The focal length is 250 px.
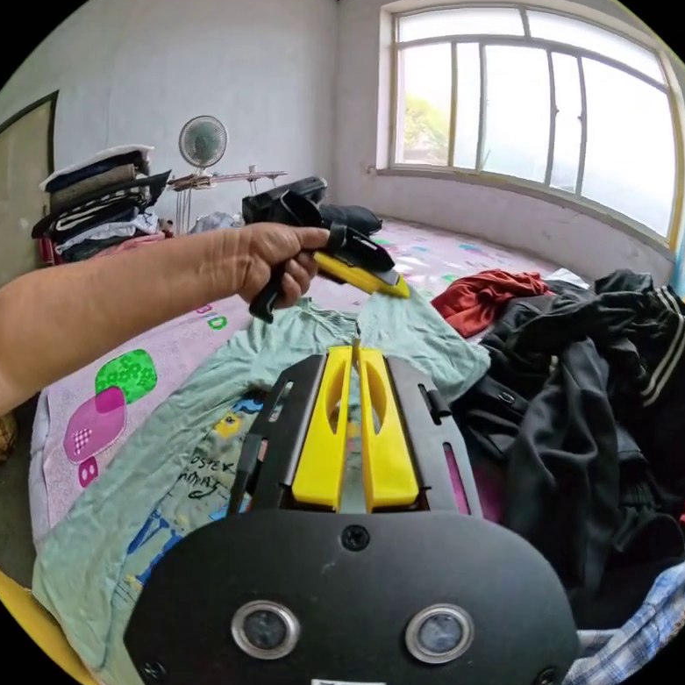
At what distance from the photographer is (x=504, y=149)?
6.029 ft

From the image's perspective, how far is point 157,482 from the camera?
0.289 metres

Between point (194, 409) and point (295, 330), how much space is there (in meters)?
0.340

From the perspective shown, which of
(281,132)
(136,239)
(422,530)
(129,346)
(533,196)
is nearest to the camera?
(422,530)

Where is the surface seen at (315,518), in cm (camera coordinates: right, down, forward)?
(-0.6, 4.0, 4.8)

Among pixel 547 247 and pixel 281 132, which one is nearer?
pixel 547 247

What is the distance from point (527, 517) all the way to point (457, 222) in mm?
2908

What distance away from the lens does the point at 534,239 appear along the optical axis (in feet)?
6.333

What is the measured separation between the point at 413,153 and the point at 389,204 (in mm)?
788

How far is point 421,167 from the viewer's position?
247.0 centimetres

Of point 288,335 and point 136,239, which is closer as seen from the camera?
point 288,335

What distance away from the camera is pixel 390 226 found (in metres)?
2.300

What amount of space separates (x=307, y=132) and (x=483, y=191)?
232.9cm

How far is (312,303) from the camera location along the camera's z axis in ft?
2.669

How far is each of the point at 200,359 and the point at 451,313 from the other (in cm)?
71.7

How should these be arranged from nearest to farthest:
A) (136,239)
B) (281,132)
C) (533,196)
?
(136,239)
(533,196)
(281,132)

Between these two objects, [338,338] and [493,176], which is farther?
[493,176]

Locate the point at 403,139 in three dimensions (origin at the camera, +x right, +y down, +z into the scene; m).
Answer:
(0.771, -2.643, 2.516)

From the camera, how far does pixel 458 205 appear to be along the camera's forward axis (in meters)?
2.327

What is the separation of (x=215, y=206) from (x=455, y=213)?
257.5 cm

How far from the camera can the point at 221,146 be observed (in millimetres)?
1165

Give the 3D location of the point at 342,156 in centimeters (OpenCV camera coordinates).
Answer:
(-1.0, -262.8, 292.9)

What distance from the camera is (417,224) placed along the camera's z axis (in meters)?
2.552
